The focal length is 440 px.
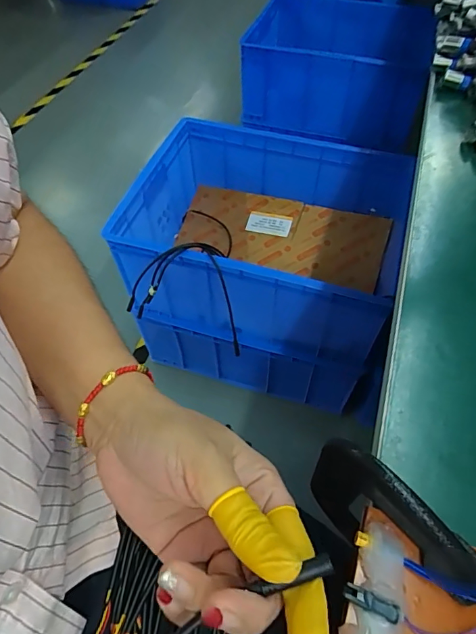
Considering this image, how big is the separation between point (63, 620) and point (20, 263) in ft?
0.821

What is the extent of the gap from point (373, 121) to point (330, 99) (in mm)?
136

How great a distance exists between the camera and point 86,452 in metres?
0.374

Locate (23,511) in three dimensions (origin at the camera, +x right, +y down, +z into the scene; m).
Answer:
(-0.103, 0.094, 0.210)

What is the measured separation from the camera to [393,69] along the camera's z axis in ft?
3.594

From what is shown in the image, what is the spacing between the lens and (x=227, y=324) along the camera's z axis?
2.927ft

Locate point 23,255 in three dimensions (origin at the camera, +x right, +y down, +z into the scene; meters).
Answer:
(-0.158, -0.045, 0.322)

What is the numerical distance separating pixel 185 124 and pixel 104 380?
0.855 m

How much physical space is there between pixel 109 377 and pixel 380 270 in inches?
27.90

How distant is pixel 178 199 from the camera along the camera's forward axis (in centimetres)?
100.3

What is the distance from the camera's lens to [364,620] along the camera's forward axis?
211 millimetres

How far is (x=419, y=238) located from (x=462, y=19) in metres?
0.356

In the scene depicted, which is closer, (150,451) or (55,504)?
(150,451)

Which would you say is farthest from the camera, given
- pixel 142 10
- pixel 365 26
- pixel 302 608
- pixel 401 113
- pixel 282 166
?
pixel 142 10

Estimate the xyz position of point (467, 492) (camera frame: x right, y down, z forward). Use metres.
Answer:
(0.133, 0.102, 0.255)

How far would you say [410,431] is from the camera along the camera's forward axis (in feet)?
0.913

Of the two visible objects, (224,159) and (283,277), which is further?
(224,159)

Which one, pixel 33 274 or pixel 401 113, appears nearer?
pixel 33 274

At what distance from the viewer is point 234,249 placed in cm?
98.0

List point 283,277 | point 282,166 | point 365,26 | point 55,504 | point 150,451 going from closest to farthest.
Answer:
point 150,451, point 55,504, point 283,277, point 282,166, point 365,26

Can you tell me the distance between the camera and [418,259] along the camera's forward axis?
14.25 inches

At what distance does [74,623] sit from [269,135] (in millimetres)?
917

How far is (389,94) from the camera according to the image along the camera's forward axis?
1.129 metres
